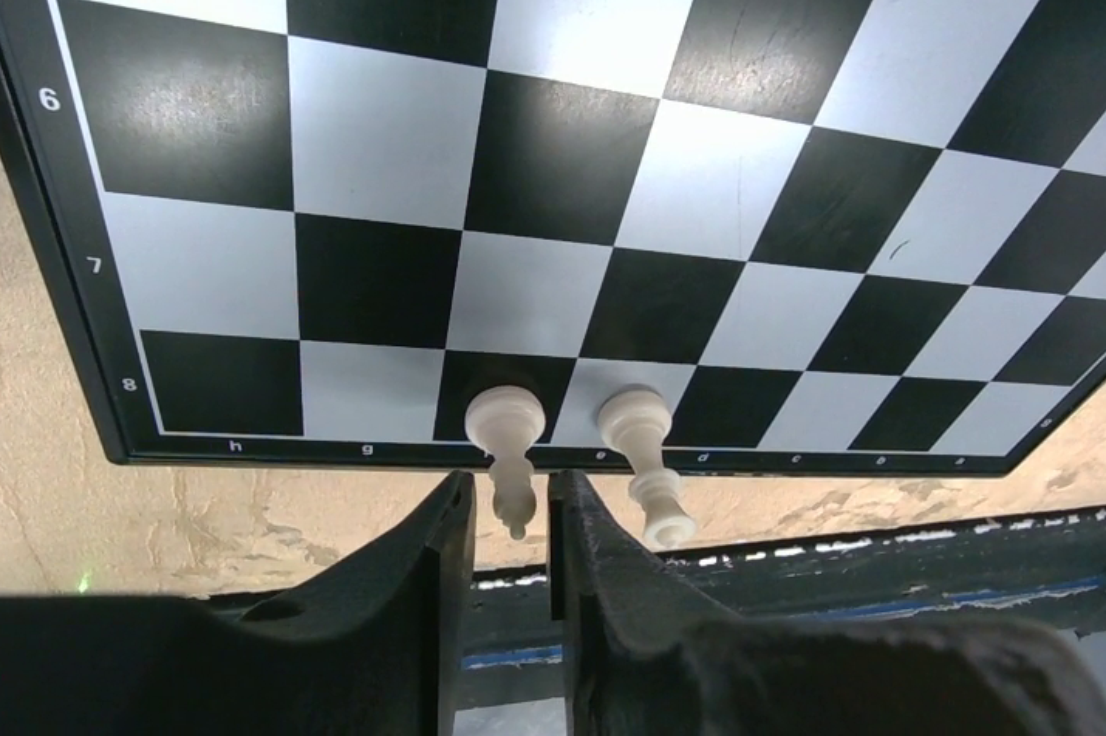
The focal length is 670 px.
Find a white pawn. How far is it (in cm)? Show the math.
Location: (634, 419)
Edge pixels: (623, 393), (684, 540)
Size in pixels = sqrt((684 - 623)^2 + (540 - 393)^2) = 159 px
Real size ≈ 4.0 cm
Distance from the camera = focal length * real size / size in pixels = 670 * 4.0 / 159 = 16.9 cm
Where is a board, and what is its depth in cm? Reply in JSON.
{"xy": [812, 211], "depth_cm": 14.1}
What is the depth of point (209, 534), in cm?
21.2
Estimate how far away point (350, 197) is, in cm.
12.3
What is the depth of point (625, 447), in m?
0.168
